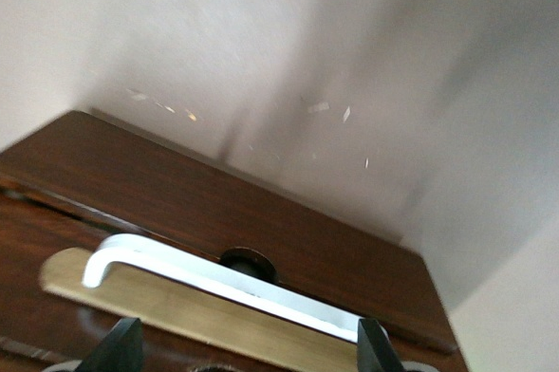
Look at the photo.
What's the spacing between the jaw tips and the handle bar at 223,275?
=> 2.9 centimeters
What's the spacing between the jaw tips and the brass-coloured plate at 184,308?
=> 4.4 centimeters
